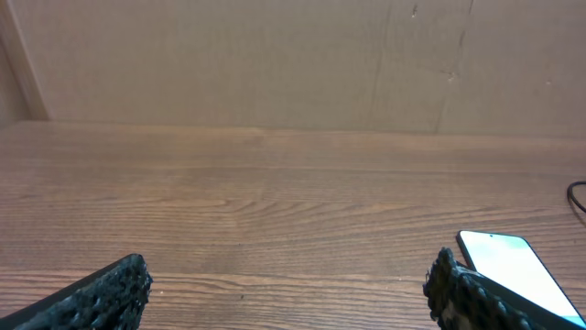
Give me the range from the camera to the brown cardboard wall at (274, 63). Use centimeters. Roughly is fine. Answer in JSON.
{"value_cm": 57}
Give an estimate of the distance between the spot at (21, 108) and the brown cardboard wall at (274, 63). Use centimeters. Roughly is fine. Answer in JSON.
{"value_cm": 53}
The spot at (558, 77) is less than 100 centimetres from camera, true? Answer in JSON.
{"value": true}
Work out how far the spot at (558, 77) is from the spot at (533, 96). Use centimeters. Roughly is fine. Answer in JSON.
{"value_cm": 5}
